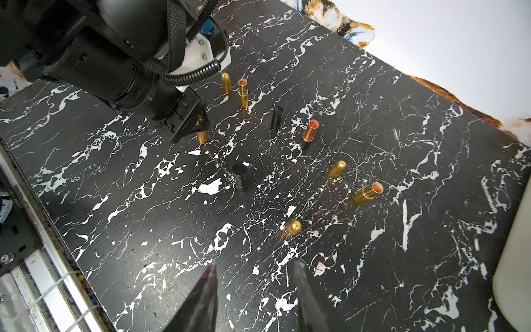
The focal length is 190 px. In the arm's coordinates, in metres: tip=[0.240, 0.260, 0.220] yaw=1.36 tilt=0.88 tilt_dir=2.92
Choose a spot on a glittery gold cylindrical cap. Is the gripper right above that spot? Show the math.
Glittery gold cylindrical cap: pixel (336, 170)
Spot straight below the gripper: (257, 262)
Error right in the image ≈ 0.135 m
Error up in the image ≈ 0.136 m
Image right, in the arm's axes = (cos(yaw), sin(yaw)) = (cos(1.36), sin(1.36)) = (0.209, 0.978)
Image up, in the arm's axes = (-sin(yaw), cos(yaw)) = (-0.978, 0.209)
Move = error right × image right + error up × image up = 0.135 × (0.209, 0.978) + 0.136 × (-0.978, 0.209) = (-0.105, 0.160) m
Target = tip + move = (0.240, 0.260) + (-0.105, 0.160) = (0.135, 0.420) m
Distance to move = √((-0.105)² + 0.160²) = 0.191 m
Lined up (within 0.02 m)? 0.191 ≥ 0.02, so no
